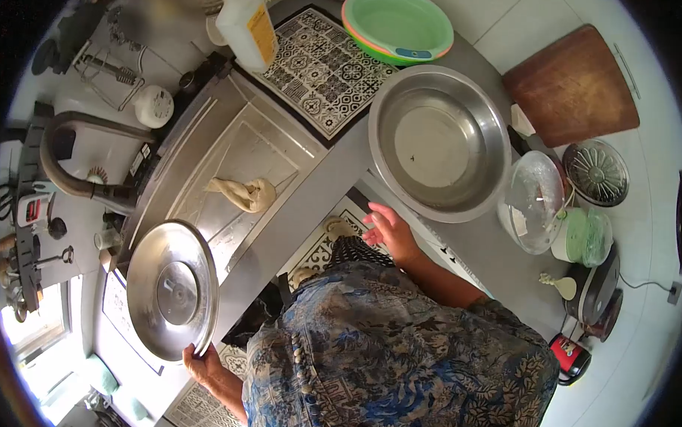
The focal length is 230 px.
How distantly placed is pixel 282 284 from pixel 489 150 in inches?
22.69

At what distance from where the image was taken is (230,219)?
72.8cm

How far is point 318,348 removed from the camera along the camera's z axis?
0.218 meters

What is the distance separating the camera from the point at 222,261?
2.331ft

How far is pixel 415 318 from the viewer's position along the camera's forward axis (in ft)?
0.756

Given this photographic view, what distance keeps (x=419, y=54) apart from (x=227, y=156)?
0.643 metres

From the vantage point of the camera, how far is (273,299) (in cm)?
58.4

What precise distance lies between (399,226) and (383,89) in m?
0.274

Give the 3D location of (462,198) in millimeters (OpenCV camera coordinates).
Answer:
(287, -38, 493)

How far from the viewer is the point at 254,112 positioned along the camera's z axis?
68.1 centimetres

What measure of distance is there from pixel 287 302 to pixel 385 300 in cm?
25.1

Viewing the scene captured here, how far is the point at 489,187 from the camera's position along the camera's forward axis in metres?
0.453

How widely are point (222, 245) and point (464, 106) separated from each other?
85.5 centimetres

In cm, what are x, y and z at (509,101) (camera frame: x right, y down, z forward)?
(51.7, -35.2, 50.9)

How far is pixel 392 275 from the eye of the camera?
0.399m

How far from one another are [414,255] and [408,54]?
41.3 centimetres

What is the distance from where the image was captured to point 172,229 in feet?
1.401

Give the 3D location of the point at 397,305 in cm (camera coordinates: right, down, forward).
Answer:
(6.8, 10.9, 25.4)
